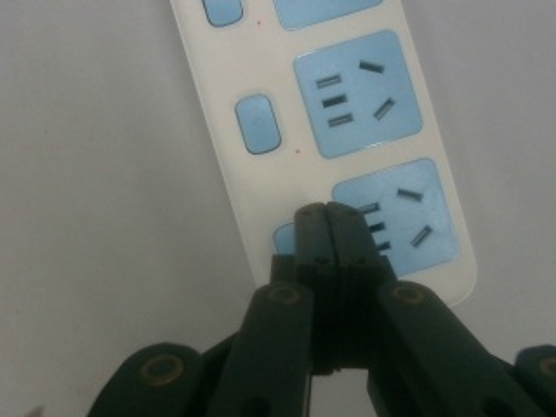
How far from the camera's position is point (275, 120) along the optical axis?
119 mm

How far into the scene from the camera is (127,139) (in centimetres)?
14.9

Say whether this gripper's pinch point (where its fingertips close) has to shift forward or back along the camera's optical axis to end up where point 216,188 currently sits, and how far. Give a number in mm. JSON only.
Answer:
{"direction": "forward", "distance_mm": 37}

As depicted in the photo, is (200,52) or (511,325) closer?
(200,52)

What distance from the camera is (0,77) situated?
15.0cm

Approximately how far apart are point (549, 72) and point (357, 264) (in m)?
0.132

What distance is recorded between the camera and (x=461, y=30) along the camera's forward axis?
14.5 cm

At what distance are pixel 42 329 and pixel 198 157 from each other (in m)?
0.092

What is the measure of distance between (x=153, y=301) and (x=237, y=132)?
0.254 feet

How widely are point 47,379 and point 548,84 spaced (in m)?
0.231

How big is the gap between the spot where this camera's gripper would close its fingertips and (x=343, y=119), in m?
0.036

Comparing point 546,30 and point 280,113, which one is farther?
point 546,30

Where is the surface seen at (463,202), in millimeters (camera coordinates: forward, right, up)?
(148, 74, 2)

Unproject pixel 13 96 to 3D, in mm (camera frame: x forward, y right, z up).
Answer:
(150, -103, 44)

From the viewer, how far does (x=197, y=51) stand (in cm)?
11.9

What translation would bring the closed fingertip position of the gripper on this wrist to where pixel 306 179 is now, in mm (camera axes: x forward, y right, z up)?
(7, -4, 16)

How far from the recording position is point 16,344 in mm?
152

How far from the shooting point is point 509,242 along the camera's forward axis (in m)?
0.148

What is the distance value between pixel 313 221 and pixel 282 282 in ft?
0.066

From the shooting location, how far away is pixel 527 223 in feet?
0.484

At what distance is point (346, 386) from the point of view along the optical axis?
15.1 cm

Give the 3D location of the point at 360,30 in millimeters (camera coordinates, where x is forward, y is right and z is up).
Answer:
(117, 26, 56)

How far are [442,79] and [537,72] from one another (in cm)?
3.9

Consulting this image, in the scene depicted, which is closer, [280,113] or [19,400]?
[280,113]

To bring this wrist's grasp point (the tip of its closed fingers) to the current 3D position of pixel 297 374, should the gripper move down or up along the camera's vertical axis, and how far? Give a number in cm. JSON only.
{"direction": "down", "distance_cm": 1.7}
